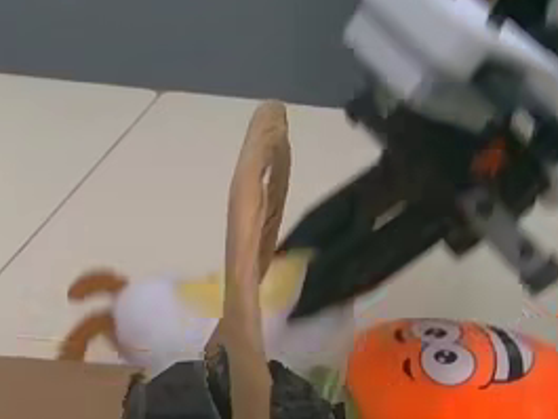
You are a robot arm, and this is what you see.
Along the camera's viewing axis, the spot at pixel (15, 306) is 0.392 meters out.
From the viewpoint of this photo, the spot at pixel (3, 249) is 0.437 meters away.
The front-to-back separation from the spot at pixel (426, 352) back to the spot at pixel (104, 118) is 0.286 meters.
